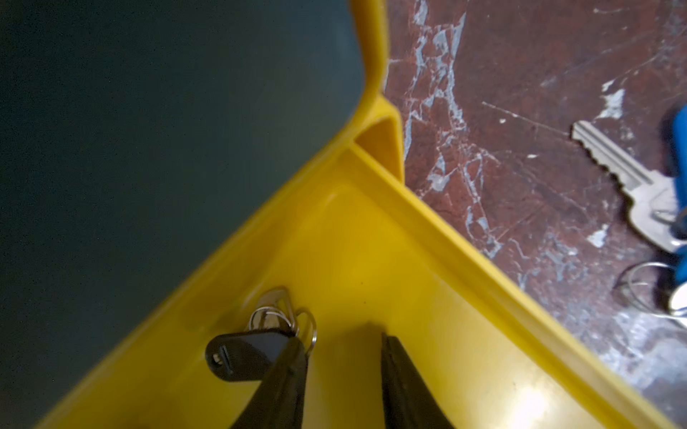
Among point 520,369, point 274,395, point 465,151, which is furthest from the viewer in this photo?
point 465,151

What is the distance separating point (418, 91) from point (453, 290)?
8.8cm

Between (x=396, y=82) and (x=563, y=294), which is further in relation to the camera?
(x=396, y=82)

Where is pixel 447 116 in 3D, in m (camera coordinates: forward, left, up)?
(0.112, -0.049, 0.042)

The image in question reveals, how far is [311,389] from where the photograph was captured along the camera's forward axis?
0.10 metres

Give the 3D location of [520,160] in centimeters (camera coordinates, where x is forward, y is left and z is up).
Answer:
(10.1, -7.5, 2.1)

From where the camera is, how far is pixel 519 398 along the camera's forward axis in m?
0.09

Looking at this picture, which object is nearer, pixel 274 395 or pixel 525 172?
pixel 274 395

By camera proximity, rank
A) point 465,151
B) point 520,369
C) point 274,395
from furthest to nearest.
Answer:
point 465,151 → point 520,369 → point 274,395

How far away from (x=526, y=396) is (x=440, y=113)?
110 mm

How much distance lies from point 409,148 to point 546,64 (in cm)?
6.5

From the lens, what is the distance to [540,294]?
92 mm

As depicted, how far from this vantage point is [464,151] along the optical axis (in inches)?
4.24

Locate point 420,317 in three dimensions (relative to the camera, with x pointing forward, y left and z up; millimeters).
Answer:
(96, -31, -39)

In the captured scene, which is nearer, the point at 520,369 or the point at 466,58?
the point at 520,369

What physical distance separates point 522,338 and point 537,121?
8.2cm

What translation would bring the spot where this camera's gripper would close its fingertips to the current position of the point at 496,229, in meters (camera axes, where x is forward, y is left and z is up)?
(0.005, -0.064, 0.044)

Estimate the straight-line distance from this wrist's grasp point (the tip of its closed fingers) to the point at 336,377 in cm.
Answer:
1.4

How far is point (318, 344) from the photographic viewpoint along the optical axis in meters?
0.10

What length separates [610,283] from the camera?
0.285 feet

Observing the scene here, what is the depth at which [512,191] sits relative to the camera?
100 mm

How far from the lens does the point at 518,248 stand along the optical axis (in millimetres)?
97

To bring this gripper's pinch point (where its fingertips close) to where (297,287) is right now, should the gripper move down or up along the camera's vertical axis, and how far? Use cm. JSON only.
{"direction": "up", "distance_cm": 1.9}

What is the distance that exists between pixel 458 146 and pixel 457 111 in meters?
0.02

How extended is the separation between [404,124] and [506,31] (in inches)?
2.33

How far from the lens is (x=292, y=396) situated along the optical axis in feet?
0.25

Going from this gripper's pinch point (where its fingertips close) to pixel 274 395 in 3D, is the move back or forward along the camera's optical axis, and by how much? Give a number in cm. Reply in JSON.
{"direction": "back", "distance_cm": 2.9}
